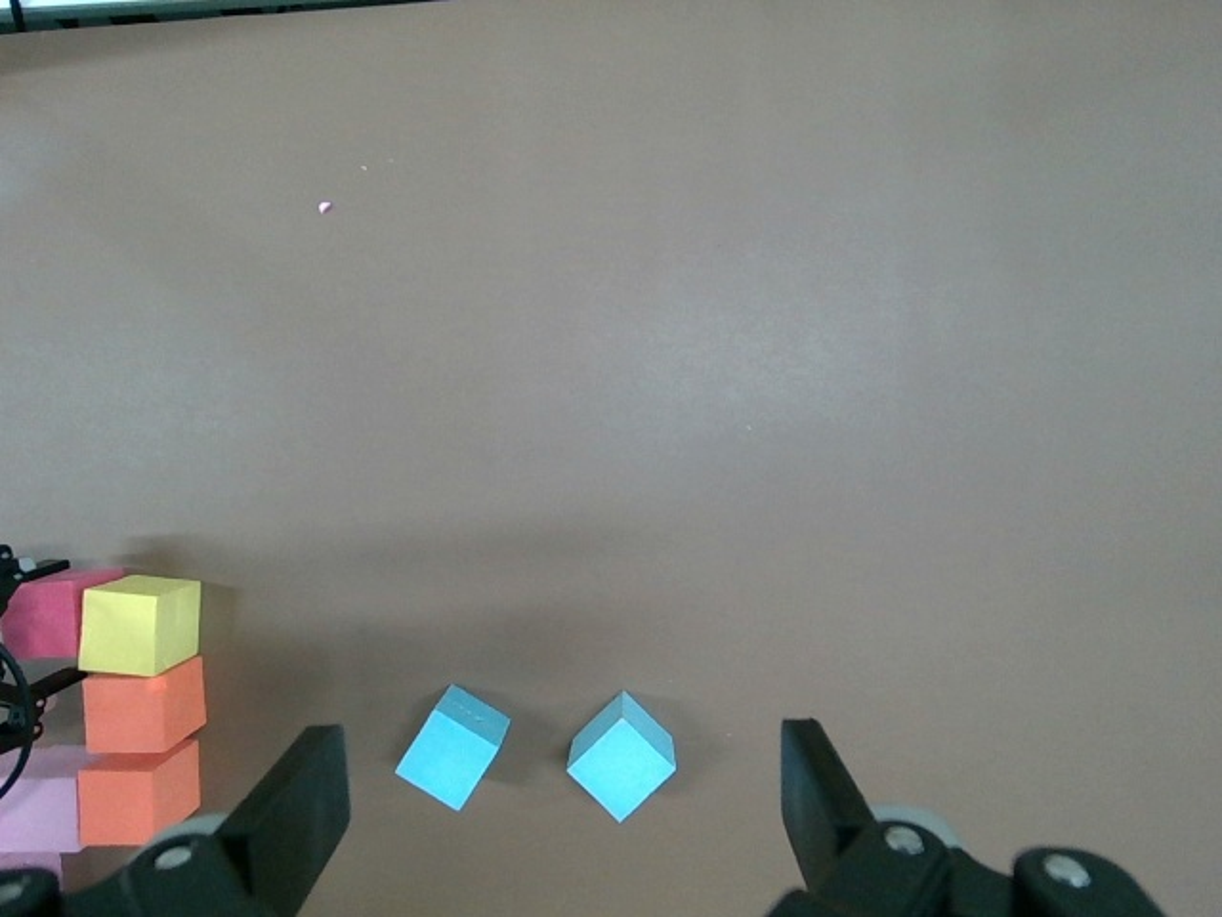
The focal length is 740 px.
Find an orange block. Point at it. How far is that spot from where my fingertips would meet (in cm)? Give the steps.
Where the fingertips would meet: at (566, 731), depth ≈ 16.4 cm
Orange block: at (138, 715), depth ≈ 56.5 cm
Ahead = object depth - fingertip depth = 56.5 - 16.4 = 40.1 cm
Right of the fingertips ≈ -35.7 cm
Down from the fingertips ≈ 13.6 cm
Distance = √(ahead² + right² + down²) = √(40.1² + (-35.7)² + 13.6²) = 55.4 cm
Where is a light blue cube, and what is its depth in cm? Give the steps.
Pixel: (461, 740)
Edge pixels: (427, 791), (482, 702)
Apparent size = √((482 - 427)² + (791 - 702)²) = 105 px
True size ≈ 7.8 cm
Distance from the camera = focal length × true size / apparent size = 740 × 7.8 / 105 = 55.0 cm
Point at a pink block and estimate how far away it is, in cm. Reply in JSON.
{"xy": [41, 625], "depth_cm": 56.6}
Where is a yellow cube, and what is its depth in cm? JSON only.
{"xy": [142, 619], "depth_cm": 56.2}
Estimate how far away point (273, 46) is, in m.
0.60
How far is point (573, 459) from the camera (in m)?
0.61
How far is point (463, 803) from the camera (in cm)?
56.6
